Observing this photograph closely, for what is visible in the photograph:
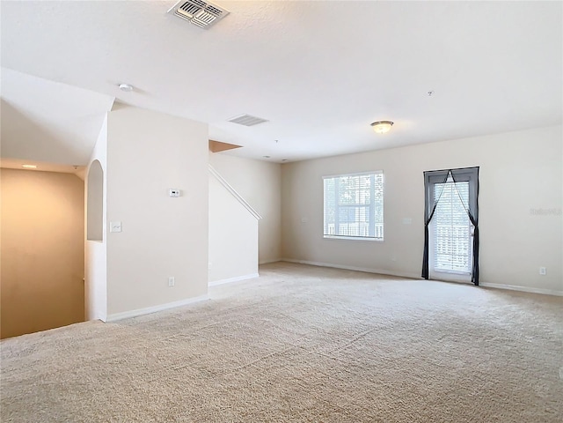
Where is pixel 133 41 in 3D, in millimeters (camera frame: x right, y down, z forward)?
(-1170, -1337, 2654)

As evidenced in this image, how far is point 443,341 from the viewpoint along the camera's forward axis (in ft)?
11.0

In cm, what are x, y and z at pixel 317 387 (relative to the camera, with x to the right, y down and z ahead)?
(26, 129, 248)

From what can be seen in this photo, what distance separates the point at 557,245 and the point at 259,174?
20.1ft

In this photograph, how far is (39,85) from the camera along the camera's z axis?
3.43 meters

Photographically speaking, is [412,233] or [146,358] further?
[412,233]

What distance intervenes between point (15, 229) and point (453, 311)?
674cm

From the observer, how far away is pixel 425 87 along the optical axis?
11.9 feet

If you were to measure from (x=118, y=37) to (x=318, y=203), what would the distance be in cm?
628

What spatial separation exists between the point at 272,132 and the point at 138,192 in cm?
239

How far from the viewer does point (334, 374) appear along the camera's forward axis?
2.69m

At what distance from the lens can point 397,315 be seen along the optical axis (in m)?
4.22

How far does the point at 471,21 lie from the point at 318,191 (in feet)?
19.9

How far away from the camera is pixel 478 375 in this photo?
8.68ft

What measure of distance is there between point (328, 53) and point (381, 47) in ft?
1.40

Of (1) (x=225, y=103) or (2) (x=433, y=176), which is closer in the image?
(1) (x=225, y=103)

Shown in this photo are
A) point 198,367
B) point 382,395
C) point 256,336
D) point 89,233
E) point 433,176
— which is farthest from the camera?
point 433,176

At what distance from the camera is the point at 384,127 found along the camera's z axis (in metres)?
4.94

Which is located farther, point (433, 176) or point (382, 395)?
point (433, 176)

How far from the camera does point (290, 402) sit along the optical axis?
2289 mm

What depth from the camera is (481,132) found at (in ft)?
18.7

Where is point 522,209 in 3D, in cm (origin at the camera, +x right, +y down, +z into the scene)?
(398, -4, 556)

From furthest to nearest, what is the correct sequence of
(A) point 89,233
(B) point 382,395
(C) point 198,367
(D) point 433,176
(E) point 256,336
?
(D) point 433,176 > (A) point 89,233 > (E) point 256,336 > (C) point 198,367 > (B) point 382,395
